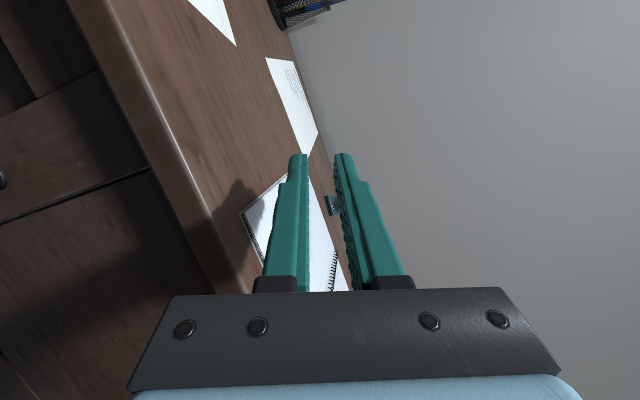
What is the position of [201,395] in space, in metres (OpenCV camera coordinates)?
(-0.020, 0.033, 0.045)

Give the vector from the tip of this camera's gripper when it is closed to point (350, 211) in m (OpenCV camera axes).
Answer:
(0.012, 0.027, -0.057)

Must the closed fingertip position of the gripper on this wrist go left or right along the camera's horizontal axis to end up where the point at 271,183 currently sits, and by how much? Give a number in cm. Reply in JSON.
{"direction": "left", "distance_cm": 4.5}

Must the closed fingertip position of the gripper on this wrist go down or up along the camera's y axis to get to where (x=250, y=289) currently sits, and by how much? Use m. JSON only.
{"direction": "down", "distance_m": 0.077}

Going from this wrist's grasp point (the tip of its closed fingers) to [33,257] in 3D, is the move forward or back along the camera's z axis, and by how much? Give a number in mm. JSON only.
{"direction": "forward", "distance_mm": 21}

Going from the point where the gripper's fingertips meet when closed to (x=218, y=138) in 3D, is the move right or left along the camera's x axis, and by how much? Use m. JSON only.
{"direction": "left", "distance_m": 0.068}

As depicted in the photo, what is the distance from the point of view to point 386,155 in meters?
0.63

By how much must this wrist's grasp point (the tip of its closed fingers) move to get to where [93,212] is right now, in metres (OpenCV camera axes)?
(-0.147, 0.030, 0.002)

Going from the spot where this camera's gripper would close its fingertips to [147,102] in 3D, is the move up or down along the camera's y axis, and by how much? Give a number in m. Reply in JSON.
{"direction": "up", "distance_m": 0.026}

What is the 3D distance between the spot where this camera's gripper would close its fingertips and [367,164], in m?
0.49

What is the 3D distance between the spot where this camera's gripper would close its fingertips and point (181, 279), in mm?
121

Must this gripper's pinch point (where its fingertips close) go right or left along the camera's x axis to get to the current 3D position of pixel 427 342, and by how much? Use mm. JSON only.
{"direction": "right", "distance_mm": 21}

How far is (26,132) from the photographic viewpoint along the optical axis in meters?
0.16

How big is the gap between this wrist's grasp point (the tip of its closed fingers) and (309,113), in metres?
0.40

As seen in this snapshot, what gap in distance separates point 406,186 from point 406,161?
62 mm

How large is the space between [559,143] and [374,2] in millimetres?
501

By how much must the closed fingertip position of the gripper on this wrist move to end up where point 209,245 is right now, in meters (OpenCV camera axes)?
(-0.064, 0.048, -0.017)

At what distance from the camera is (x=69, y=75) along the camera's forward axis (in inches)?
5.61

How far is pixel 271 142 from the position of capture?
27.2 centimetres

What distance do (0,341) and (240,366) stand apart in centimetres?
32.5
